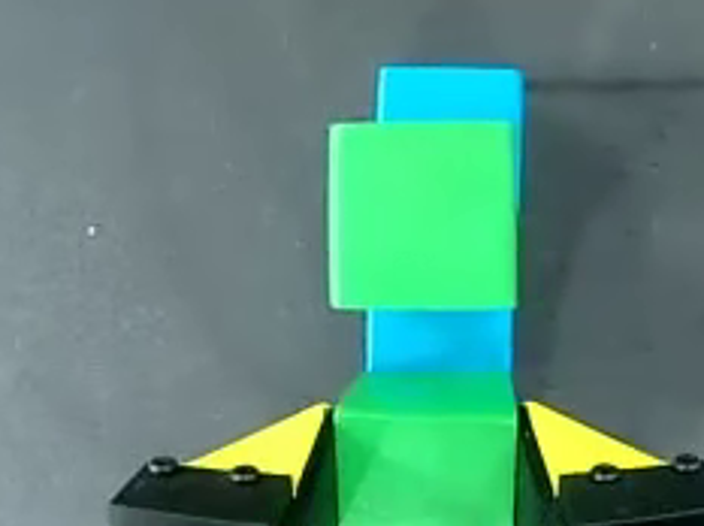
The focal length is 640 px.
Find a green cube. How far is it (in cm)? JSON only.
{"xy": [418, 188], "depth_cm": 10.0}
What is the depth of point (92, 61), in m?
0.165
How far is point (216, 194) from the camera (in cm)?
16.1
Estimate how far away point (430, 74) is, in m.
0.131
